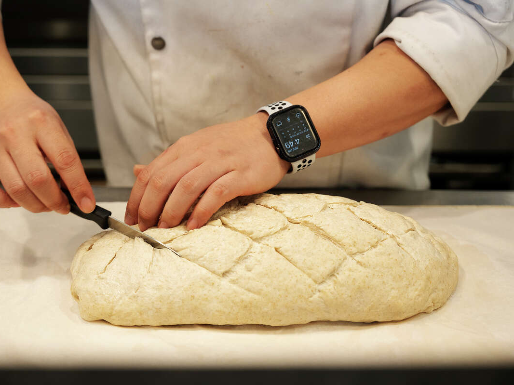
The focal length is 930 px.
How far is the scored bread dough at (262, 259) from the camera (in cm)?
81.8
